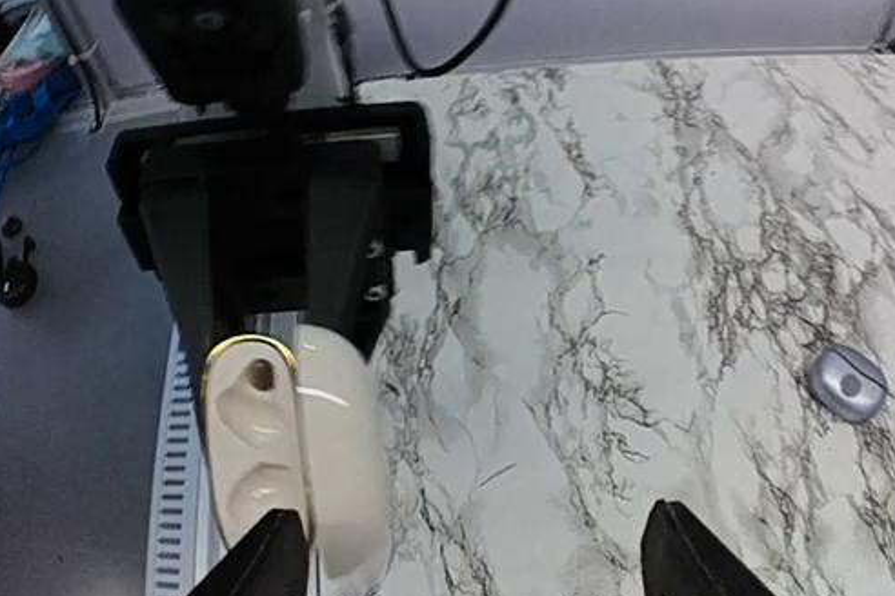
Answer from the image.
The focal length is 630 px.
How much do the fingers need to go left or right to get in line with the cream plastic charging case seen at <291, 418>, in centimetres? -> left by 3.9 centimetres
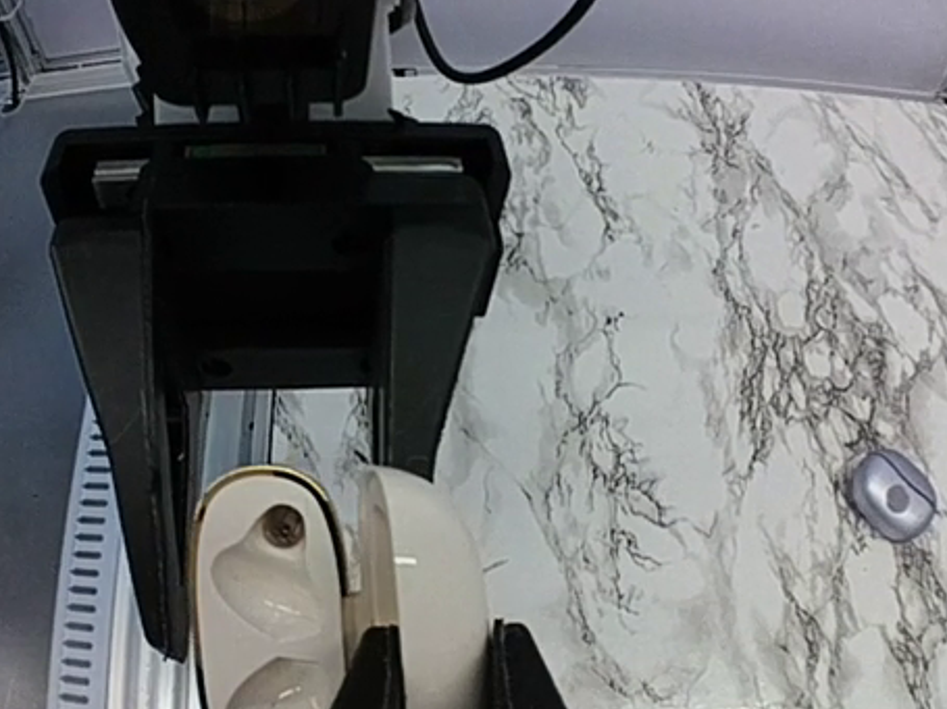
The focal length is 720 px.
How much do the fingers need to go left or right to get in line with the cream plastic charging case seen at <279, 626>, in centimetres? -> left by 2.4 centimetres
